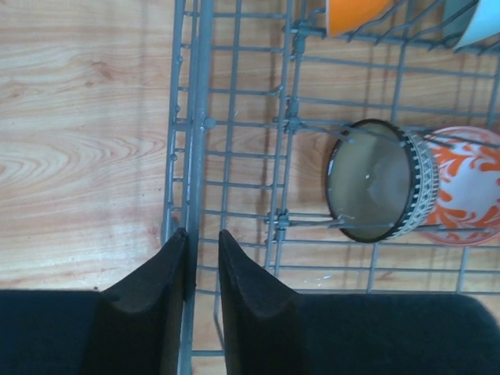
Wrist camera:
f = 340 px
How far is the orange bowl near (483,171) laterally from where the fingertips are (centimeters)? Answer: right: 25.6 centimeters
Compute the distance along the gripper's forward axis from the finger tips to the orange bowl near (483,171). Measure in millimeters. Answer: 133 millimeters
